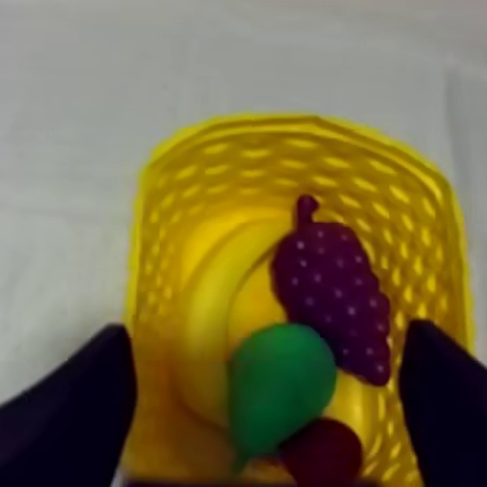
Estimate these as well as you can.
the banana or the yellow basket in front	The yellow basket.
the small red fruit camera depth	298mm.
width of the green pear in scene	58mm.
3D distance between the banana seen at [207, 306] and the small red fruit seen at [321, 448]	114mm.
